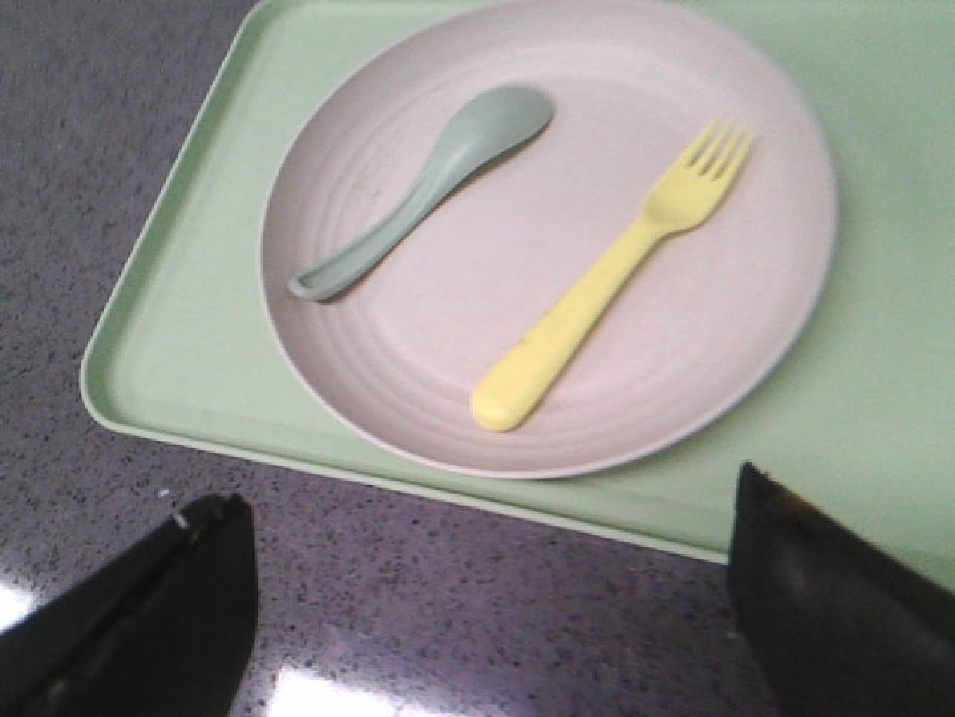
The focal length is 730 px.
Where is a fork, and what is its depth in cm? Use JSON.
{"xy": [694, 185], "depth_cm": 29.9}
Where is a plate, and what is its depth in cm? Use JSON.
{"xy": [637, 75], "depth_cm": 32.4}
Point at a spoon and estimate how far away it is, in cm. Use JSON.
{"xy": [505, 115], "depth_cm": 31.7}
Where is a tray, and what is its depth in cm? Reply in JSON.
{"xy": [851, 421], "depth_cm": 25.2}
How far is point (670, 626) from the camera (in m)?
0.240
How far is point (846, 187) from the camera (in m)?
0.288
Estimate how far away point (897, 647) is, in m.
0.074
